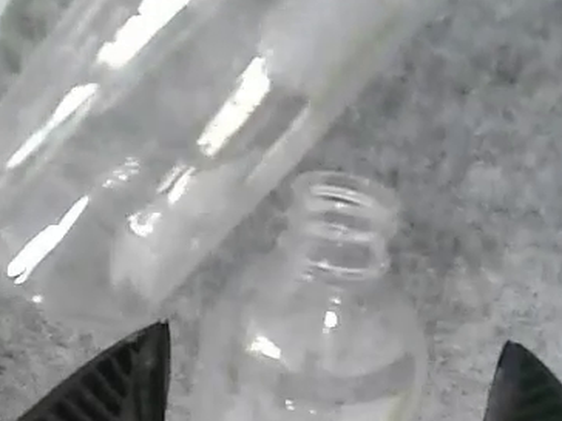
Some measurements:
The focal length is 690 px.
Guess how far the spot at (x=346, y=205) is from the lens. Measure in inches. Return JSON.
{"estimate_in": 5.8}

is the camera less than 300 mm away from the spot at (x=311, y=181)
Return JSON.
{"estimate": true}

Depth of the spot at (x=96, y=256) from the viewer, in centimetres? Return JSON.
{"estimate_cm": 15.1}

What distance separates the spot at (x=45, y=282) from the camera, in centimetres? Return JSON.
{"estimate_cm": 15.3}

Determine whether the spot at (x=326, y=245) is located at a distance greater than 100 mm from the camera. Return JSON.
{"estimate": true}

